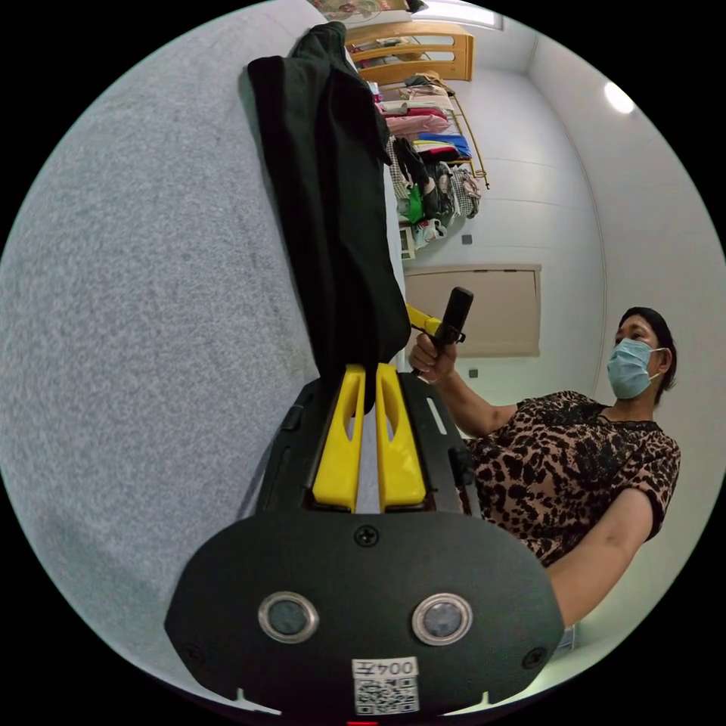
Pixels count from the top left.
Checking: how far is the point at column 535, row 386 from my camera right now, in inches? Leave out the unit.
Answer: 103.3
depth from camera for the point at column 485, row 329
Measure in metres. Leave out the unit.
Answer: 2.616
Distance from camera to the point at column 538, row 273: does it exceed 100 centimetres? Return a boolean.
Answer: True
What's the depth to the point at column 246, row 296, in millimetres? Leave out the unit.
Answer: 150
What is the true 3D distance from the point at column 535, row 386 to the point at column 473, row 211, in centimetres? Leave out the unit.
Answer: 256.9
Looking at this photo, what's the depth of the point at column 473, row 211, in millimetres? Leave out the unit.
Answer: 1844
